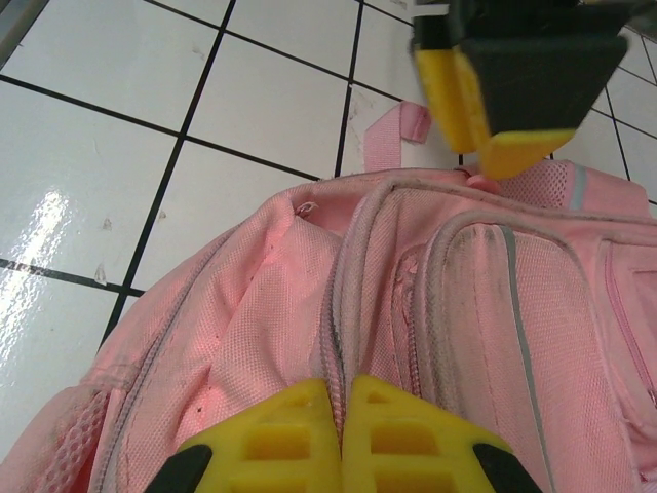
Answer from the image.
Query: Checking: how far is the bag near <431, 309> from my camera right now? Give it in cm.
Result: 16.0 centimetres
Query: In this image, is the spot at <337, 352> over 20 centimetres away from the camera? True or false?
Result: False
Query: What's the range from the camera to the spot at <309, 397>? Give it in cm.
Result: 8.0 centimetres
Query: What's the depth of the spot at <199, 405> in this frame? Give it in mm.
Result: 138 millimetres
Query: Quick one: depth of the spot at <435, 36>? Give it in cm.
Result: 20.6 centimetres
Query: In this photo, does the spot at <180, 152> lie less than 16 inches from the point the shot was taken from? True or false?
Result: True
